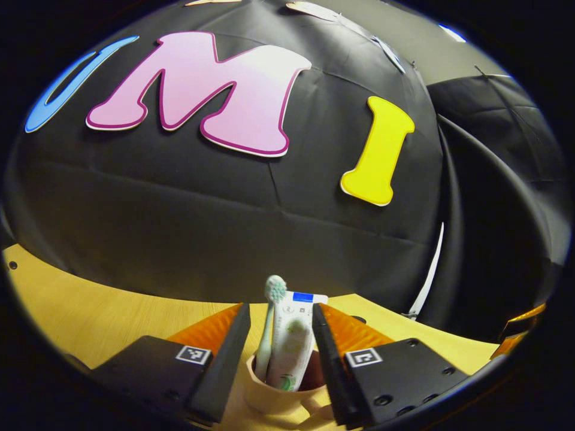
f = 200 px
(1) Estimate depth: pixel (184, 111). Give it in metres. Round it. Just the number.
Solution: 0.22
(2) nearer the camera? pixel (138, 264) or pixel (262, 303)
Solution: pixel (138, 264)
(3) Which is further into the scene, pixel (275, 168) or pixel (340, 233)?
Solution: pixel (340, 233)
(4) Next, the distance between pixel (340, 233) and pixel (175, 337). Give it in metres. Round it. Just the number.
Solution: 0.37
(5) Pixel (345, 155) — depth? Give it in metres. Round it. Just the number.
Solution: 0.37
(6) Estimate depth: pixel (175, 337). Give it in metres. Round it. Just the number.
Solution: 0.07
(7) How far apart, point to point, are pixel (262, 303) and pixel (184, 111)? Give it in metres. Round it. Just the number.
Solution: 0.43
(8) what is distance between pixel (345, 155) and pixel (275, 168)
Give it in metres. Round it. Just the number.
Solution: 0.16
